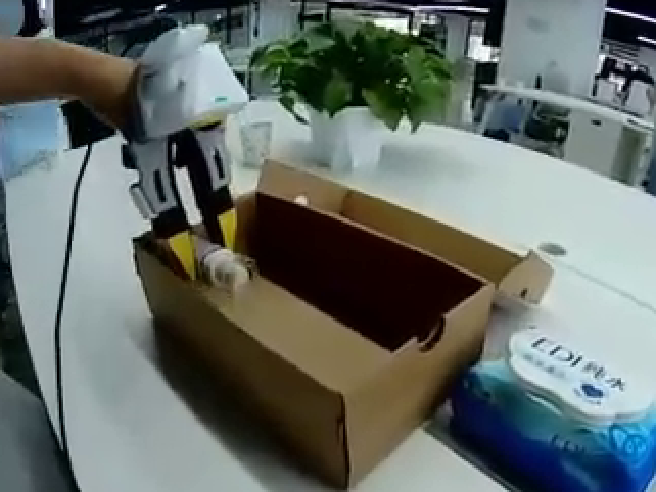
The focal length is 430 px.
Does the point at (597, 425) lie farther from the camera than the point at (491, 5)?
Answer:
No.
Given 300 cm, is the point at (397, 13) nearer the camera than that?
Answer:
No.
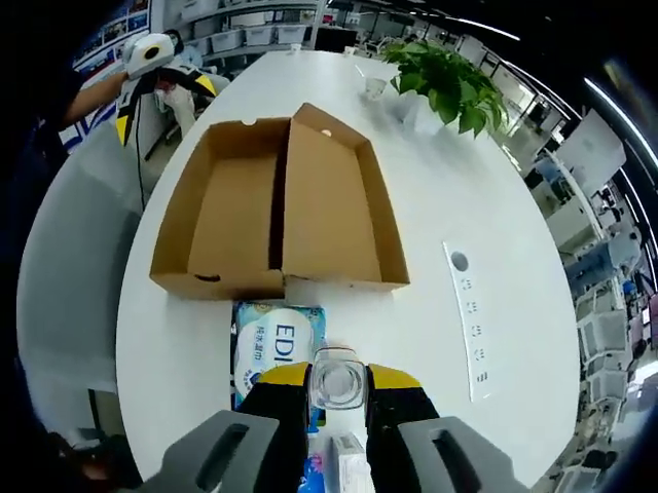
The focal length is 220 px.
Does the point at (285, 115) lie farther from the camera than the point at (397, 234)?
Answer:
Yes.
Given 40 cm, is the point at (414, 364) nearer the camera than that?
Answer:
Yes.
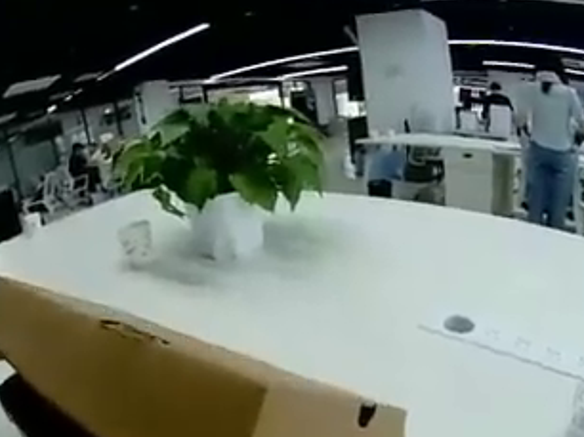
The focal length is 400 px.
Does the point at (231, 86) lie farther from the camera than the point at (535, 199)?
Answer:
Yes.
Given 200 cm, is the point at (420, 155) nearer the camera than that?
Answer:
No.
